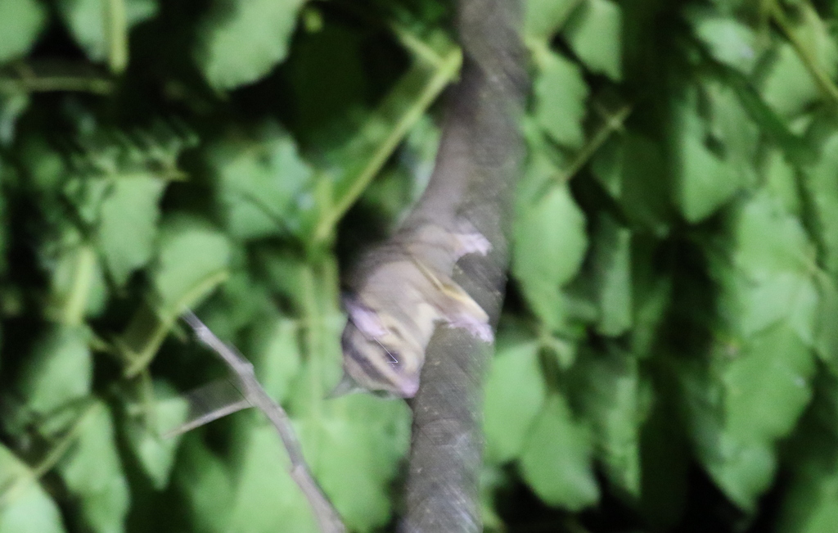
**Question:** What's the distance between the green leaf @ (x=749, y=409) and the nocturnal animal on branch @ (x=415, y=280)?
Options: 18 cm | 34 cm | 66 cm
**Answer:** 34 cm

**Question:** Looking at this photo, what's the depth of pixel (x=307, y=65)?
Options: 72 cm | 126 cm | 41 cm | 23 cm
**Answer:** 72 cm

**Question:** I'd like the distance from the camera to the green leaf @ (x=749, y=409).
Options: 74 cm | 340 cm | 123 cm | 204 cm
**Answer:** 74 cm

